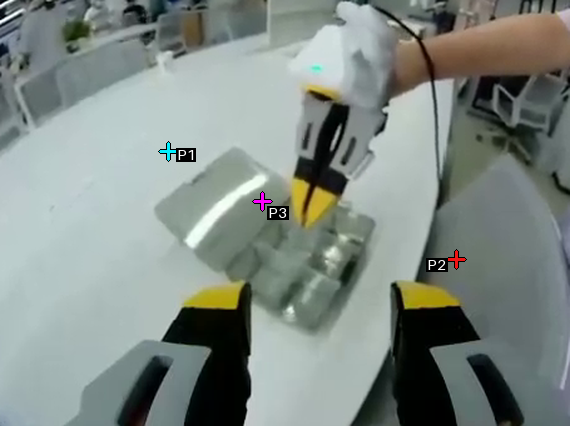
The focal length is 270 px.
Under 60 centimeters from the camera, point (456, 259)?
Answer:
yes
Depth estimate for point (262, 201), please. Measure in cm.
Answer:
35.9 centimeters
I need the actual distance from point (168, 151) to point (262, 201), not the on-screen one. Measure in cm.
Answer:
29.0 centimeters
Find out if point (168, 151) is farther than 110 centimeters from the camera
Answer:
no
